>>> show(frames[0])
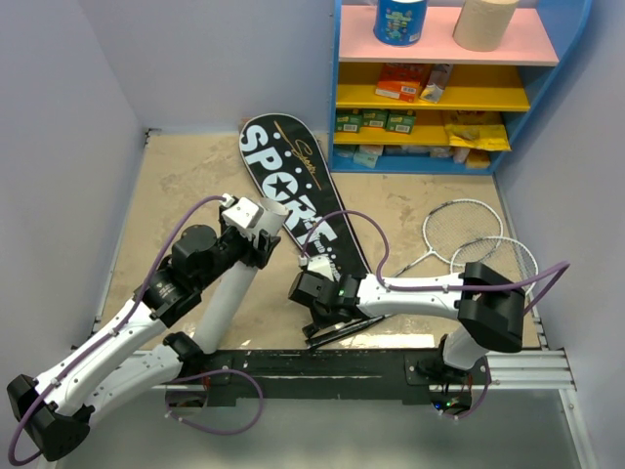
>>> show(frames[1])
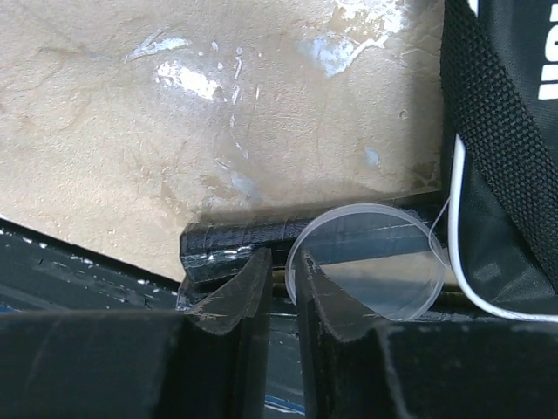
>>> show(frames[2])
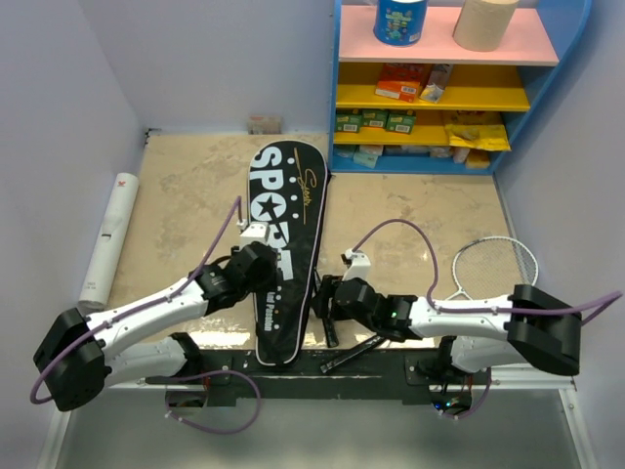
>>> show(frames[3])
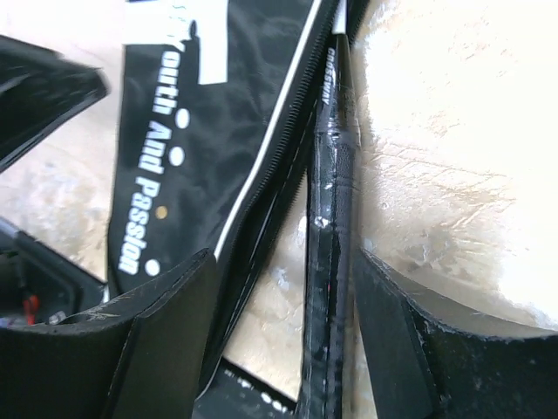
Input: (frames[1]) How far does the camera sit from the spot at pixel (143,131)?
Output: ~0.157m
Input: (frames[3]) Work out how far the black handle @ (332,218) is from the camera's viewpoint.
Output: ~0.166m
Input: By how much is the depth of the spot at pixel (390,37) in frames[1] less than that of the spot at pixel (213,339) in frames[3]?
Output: 0.090m
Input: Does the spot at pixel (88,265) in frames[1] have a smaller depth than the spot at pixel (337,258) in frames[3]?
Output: no
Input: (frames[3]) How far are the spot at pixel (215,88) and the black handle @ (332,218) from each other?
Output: ~0.102m
